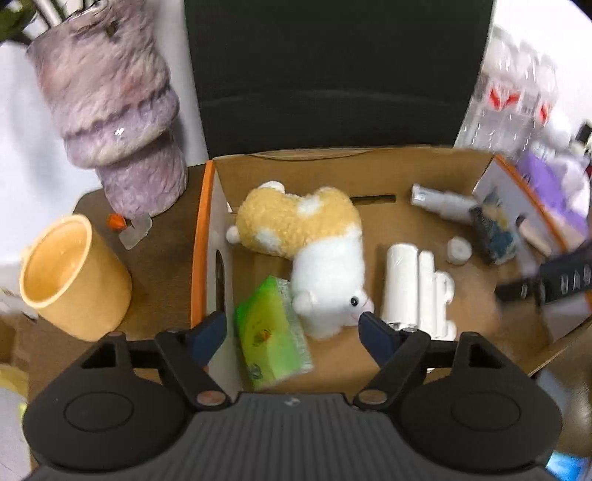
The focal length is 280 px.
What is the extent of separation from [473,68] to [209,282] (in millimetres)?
280

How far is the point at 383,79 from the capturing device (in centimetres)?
18.5

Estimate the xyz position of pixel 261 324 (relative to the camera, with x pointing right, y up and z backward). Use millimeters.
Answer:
(-21, -48, -174)

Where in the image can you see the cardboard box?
(207, 229)

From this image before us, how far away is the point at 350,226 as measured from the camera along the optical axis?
0.20 meters

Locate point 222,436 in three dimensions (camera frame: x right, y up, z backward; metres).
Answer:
(-0.014, -0.038, -0.046)

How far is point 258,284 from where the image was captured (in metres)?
0.23

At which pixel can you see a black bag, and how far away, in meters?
[332, 70], 0.178 meters

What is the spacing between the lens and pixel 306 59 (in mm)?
168

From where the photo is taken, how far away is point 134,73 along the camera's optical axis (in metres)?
0.16

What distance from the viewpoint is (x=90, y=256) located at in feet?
0.55

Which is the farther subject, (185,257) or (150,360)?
(185,257)

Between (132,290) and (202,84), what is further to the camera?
(132,290)

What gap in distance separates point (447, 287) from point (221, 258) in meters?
0.18

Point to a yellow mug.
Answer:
[70,277]

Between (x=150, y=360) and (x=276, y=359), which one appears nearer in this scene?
(x=150, y=360)

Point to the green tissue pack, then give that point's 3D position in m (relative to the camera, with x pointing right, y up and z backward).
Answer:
(272,329), at (-0.013, -0.050, -0.169)

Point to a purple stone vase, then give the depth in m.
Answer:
(114, 107), 0.164 m

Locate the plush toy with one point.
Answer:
(319, 240)

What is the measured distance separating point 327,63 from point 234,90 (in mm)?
73

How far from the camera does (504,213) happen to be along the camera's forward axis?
0.24m

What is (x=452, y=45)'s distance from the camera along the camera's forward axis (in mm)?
152

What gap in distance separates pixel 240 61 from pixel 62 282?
0.25 metres
